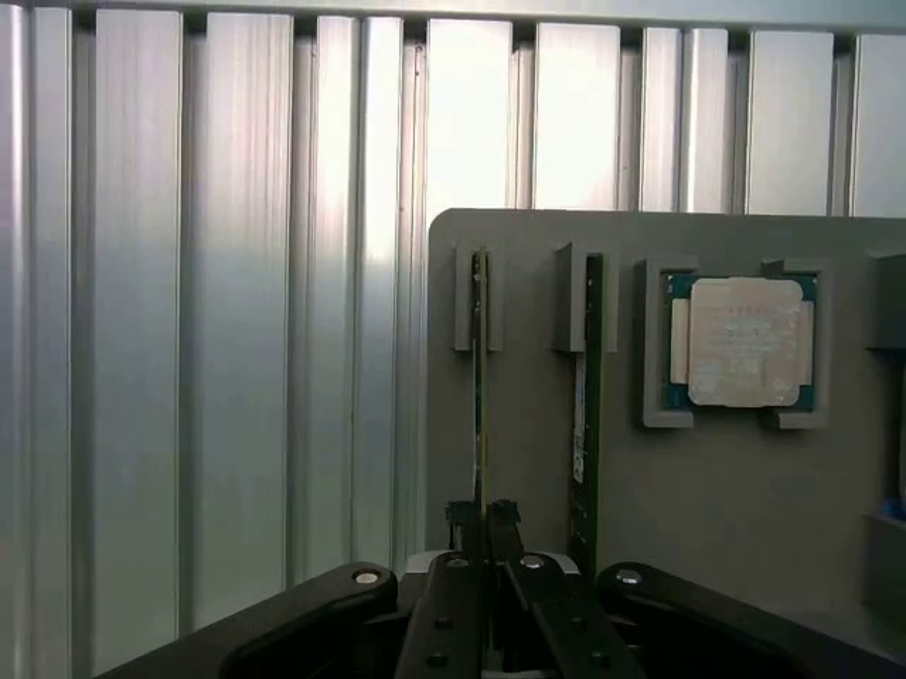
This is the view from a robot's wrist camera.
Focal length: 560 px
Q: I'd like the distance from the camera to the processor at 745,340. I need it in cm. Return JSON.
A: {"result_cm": 18.5}
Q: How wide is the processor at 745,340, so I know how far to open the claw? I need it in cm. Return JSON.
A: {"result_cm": 4.9}
